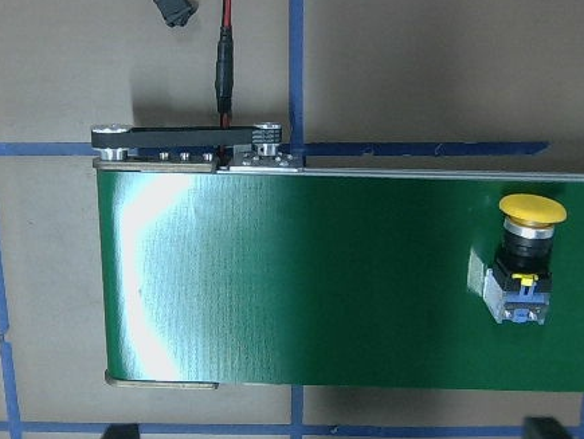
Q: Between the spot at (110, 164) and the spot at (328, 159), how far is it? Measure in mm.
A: Roughly 161 millimetres.
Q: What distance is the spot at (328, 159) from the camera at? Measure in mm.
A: Roughly 468 millimetres.
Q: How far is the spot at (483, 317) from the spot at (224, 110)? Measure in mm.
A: Roughly 232 millimetres.
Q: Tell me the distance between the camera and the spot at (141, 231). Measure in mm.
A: Roughly 409 millimetres.
